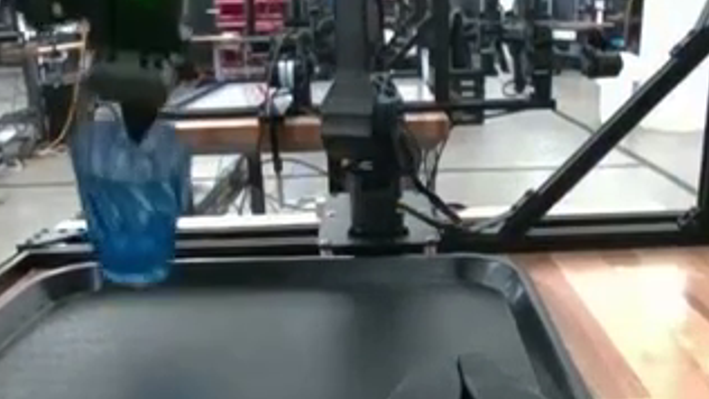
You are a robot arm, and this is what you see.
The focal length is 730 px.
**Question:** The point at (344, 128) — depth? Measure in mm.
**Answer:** 722 mm

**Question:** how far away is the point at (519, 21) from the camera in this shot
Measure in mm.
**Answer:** 2011 mm

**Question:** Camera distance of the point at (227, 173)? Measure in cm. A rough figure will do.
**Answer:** 233 cm

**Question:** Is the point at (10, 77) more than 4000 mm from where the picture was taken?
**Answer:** yes

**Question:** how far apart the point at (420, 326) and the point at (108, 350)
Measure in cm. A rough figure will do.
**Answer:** 25 cm

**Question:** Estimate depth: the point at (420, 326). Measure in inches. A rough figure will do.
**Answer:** 24 in

